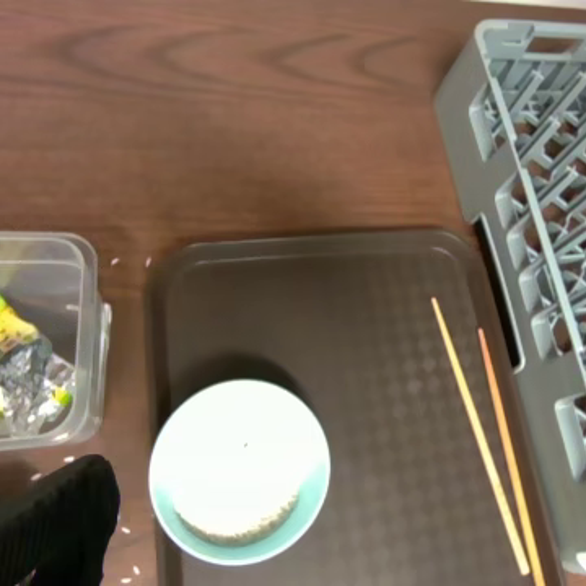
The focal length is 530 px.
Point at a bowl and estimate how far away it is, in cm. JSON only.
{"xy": [243, 412], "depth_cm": 39.0}
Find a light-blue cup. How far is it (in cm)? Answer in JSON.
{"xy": [293, 414], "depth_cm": 38.5}
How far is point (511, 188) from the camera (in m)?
0.465
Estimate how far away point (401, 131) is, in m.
0.549
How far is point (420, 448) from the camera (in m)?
0.435
